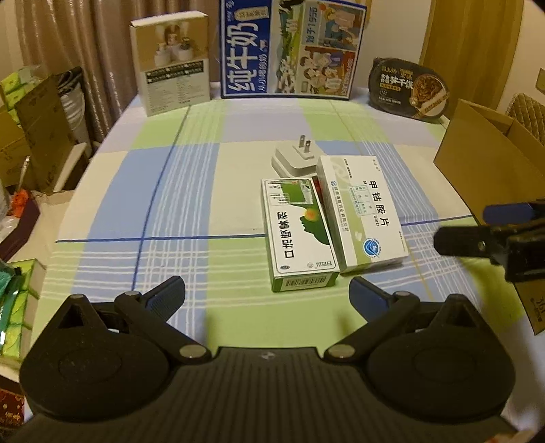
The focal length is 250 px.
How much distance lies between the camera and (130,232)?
24.6cm

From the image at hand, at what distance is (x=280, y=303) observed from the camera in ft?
0.68

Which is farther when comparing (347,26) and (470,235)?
(347,26)

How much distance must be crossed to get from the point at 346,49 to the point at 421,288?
449 mm

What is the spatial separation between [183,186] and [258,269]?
0.468ft

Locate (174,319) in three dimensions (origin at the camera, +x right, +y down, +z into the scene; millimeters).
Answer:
(-78, 85, 191)

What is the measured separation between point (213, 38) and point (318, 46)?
0.656 feet

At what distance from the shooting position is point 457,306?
2.80 inches

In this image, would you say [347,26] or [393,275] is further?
[347,26]

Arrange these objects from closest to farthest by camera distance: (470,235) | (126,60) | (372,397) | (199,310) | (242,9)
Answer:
(372,397)
(470,235)
(199,310)
(242,9)
(126,60)

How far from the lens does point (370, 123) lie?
0.44m

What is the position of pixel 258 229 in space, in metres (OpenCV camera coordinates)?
(-0.010, 0.012, 0.261)

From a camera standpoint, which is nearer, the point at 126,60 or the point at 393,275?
the point at 393,275

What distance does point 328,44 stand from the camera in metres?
0.40

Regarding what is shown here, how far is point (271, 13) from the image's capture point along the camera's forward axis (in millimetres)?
343

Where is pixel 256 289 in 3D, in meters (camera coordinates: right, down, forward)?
(-0.010, 0.063, 0.216)

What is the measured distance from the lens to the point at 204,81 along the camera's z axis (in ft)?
1.38

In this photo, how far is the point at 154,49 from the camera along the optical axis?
1.079 ft

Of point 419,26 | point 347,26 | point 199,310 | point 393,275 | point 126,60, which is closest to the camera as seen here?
point 199,310

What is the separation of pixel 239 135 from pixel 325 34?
0.877 ft

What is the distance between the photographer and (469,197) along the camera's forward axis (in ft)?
0.97

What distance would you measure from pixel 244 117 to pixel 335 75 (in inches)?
8.59

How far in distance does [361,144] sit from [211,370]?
1.308ft
